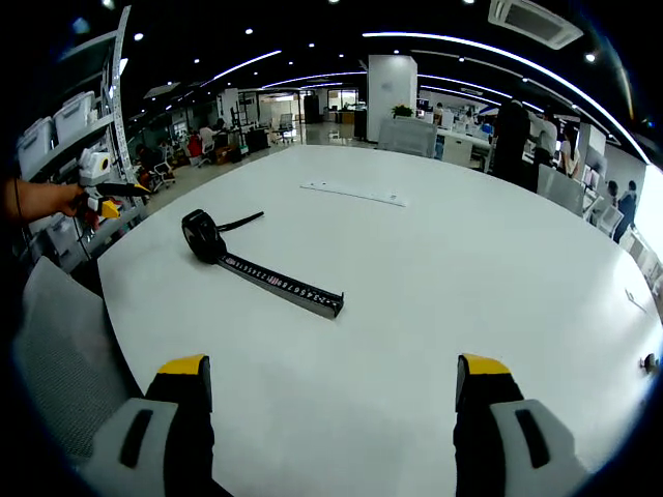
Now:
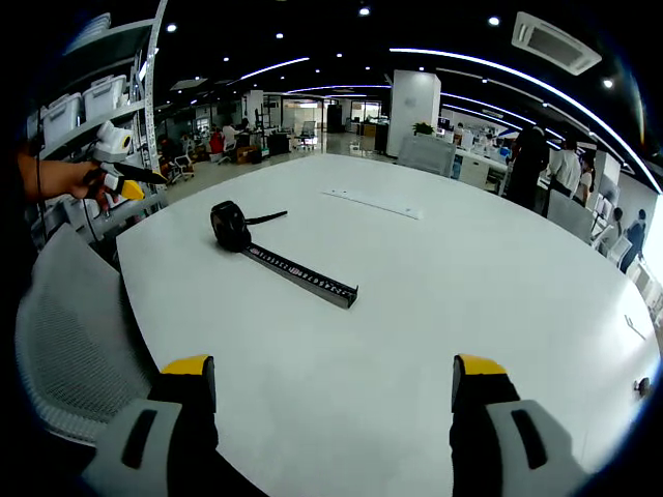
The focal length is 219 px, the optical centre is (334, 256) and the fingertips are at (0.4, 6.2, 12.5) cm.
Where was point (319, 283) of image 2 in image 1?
[301, 292]
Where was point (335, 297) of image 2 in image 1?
[319, 307]
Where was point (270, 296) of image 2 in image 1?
[250, 311]
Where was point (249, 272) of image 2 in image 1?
[226, 285]
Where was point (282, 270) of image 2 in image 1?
[260, 281]
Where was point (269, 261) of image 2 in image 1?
[246, 271]
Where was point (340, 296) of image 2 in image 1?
[324, 306]
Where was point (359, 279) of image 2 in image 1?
[344, 282]
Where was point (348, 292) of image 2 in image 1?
[333, 300]
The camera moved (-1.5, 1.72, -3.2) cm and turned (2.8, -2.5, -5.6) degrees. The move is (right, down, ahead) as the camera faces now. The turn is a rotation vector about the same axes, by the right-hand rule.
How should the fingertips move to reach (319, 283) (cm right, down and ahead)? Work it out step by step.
In image 1: (301, 292)
Lens distortion: small
With the camera's turn undone = (301, 292) rotated by (-2.8, 2.5, 5.6) degrees = (307, 300)
Shift in y = 300 − 283 = 17 px
Pixels from centre = 300 − 256 = 44 px
Depth = (focal length × move down − pixels from centre × move ahead) ÷ shift = (219 × 1.72 − 44 × (-3.2)) ÷ 17 = (376.68 − (-140.8)) ÷ 17 = 517.48 ÷ 17 = 30.4 cm
Right of the camera = (x − centre x) × depth ÷ focal length = (319 − 334) × 30.4 ÷ 219 = -2.1 cm
Down from the camera = (y − centre y) × depth ÷ focal length = (283 − 256) × 30.4 ÷ 219 = 3.7 cm
Offset = (right, down, depth) − fingertips = (-2.1, 3.7, 30.4) − (0.4, 6.2, 12.5) = (-2.5, -2.5, 17.9) cm
If I closed now, would that point be between the fingertips? no
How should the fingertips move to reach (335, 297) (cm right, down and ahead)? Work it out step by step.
In image 1: (319, 307)
Lens distortion: small
With the camera's turn undone = (319, 307) rotated by (-2.8, 2.5, 5.6) degrees = (323, 317)
Shift in y = 317 − 297 = 20 px
Pixels from centre = 317 − 256 = 61 px
Depth = (focal length × move down − pixels from centre × move ahead) ÷ shift = (219 × 1.72 − 61 × (-3.2)) ÷ 20 = (376.68 − (-195.2)) ÷ 20 = 571.88 ÷ 20 = 28.6 cm
Right of the camera ≈ 0.0 cm
Down from the camera ≈ 5.5 cm
Offset = (right, down, depth) − fingertips = (0.0, 5.5, 28.6) − (0.4, 6.2, 12.5) = (-0.4, -0.7, 16.1) cm
If I closed now, would that point be between the fingertips? no
